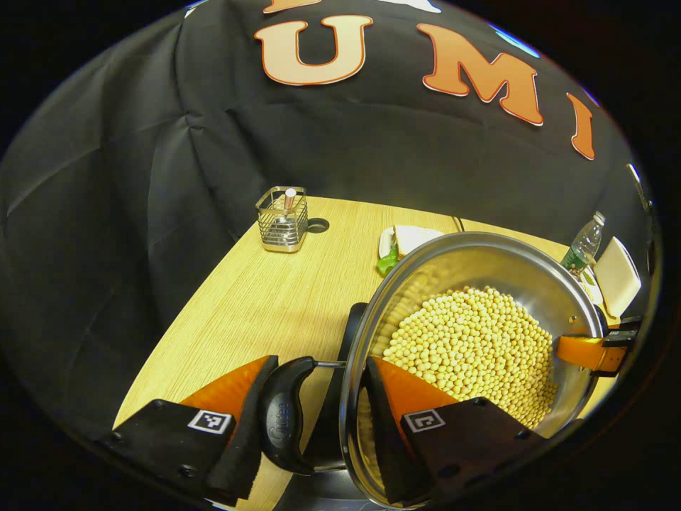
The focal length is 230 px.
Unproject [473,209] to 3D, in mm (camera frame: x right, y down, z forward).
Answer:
(395, -152, 573)

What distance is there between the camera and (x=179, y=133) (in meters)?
0.512

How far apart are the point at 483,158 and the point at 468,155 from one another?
4.6cm

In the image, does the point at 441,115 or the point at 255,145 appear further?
the point at 255,145

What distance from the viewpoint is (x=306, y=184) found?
62.7 cm

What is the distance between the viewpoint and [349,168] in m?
0.567

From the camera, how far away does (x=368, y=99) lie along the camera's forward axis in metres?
0.409

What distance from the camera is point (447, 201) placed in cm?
58.0

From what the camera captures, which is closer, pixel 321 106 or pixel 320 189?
pixel 321 106

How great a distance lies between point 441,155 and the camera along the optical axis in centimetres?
48.4

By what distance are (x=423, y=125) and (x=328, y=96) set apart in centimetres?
24.1

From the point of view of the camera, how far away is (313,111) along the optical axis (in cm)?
45.5

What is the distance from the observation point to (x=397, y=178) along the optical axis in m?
0.563

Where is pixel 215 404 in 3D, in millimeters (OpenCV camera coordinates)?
(-53, 76, 68)

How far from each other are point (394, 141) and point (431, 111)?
13.6cm

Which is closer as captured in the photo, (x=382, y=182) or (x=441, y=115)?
(x=441, y=115)

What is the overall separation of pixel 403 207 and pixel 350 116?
1.056 feet
